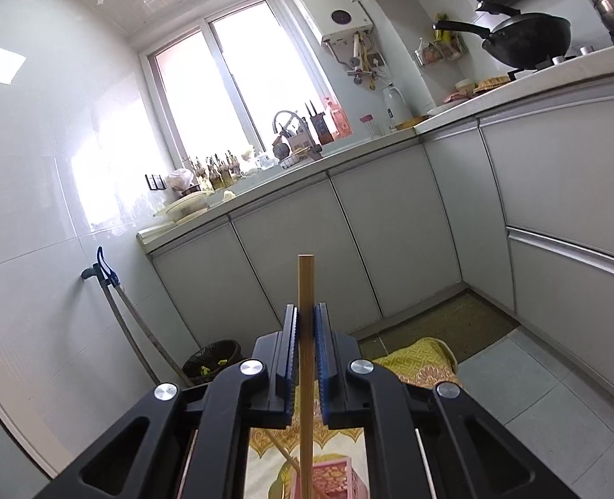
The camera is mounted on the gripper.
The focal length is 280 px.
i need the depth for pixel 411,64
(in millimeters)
Close to 1120 mm.
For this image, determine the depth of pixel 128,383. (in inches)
It's roughly 25.2 in from the lens.
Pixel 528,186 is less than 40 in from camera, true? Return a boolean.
True
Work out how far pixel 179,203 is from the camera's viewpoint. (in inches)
Estimated at 45.6 in.
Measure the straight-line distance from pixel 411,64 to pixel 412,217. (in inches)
roughly 33.0 in
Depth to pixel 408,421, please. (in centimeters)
5.5 cm from the camera.
